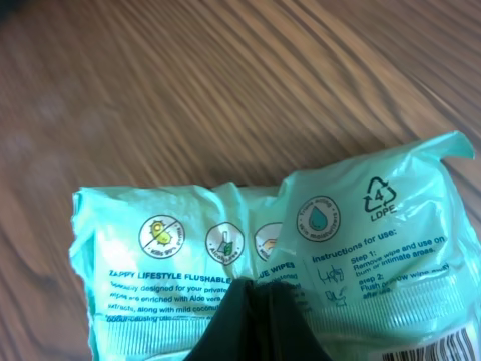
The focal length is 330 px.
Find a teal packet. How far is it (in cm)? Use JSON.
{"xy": [358, 234], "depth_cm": 8.5}
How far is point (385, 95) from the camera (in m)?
0.12
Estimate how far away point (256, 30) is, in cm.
13.1
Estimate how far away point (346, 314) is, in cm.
8.2
